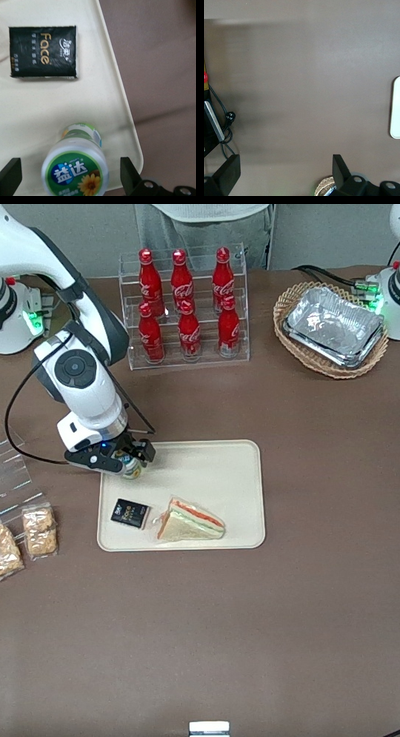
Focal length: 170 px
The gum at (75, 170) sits 25mm from the gripper's fingertips.
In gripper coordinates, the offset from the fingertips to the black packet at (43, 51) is 32mm left, 102mm up and 35mm forward.
